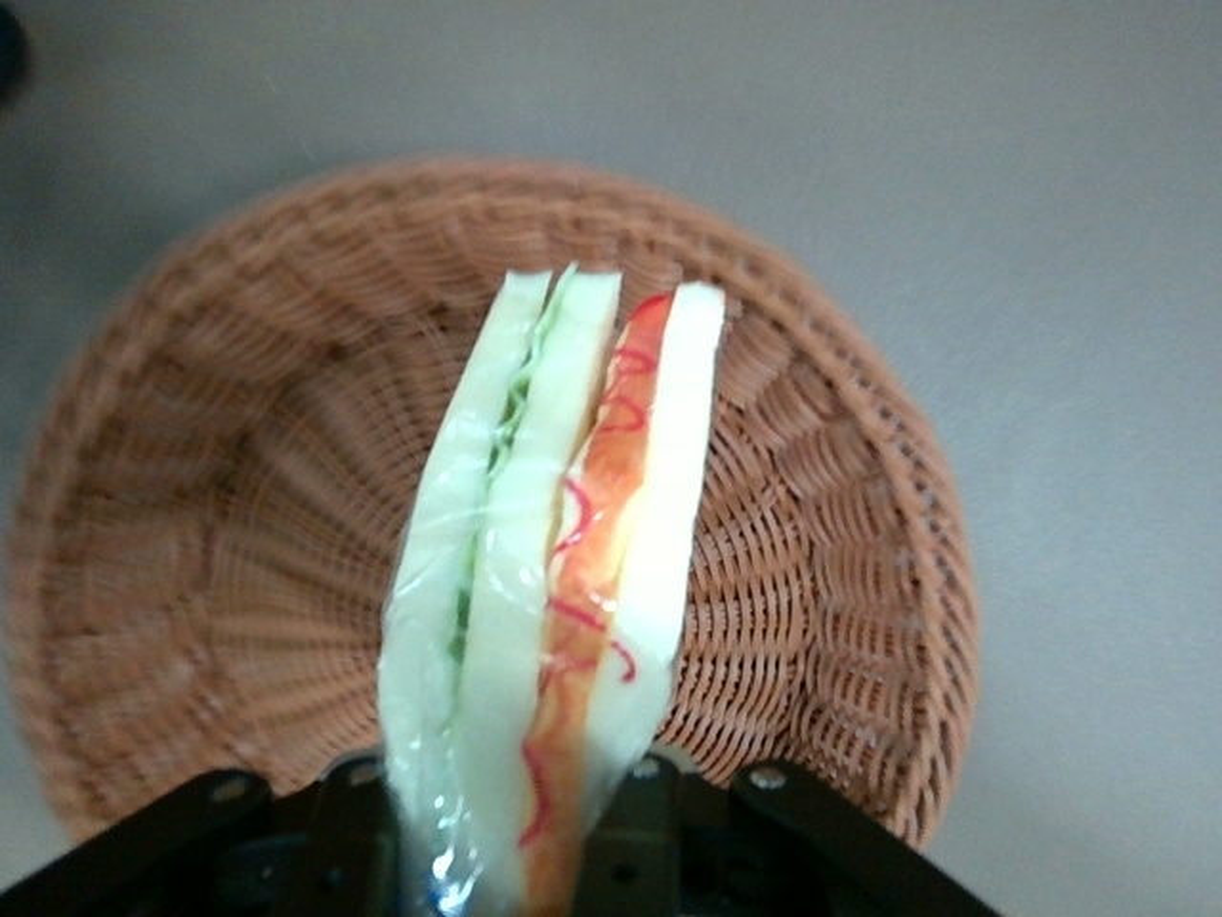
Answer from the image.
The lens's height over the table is 0.263 meters.
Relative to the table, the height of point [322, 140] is 0.000 meters.
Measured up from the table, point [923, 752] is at 0.061 meters.
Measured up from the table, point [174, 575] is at 0.022 meters.
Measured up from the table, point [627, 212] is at 0.058 meters.
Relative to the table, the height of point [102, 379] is 0.057 meters.
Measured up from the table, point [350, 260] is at 0.044 meters.
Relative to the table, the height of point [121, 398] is 0.052 meters.
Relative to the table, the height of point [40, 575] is 0.054 meters.
